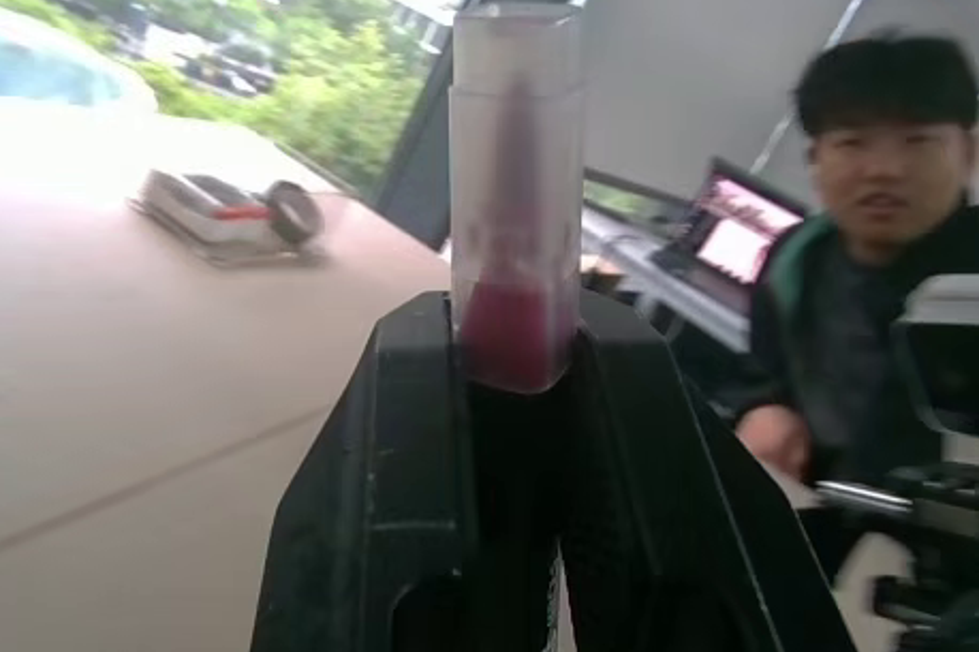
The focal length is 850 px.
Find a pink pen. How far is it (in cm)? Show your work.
Location: (535, 261)
Endpoints: (517, 5), (517, 392)
Span in pixels = 392 - 5 = 387 px
Actual span ~ 3.3 cm
Depth = focal length * actual span / span in pixels = 850 * 3.3 / 387 = 7.2 cm
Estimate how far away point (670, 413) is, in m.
0.068
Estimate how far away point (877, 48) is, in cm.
84.5
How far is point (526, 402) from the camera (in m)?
0.074
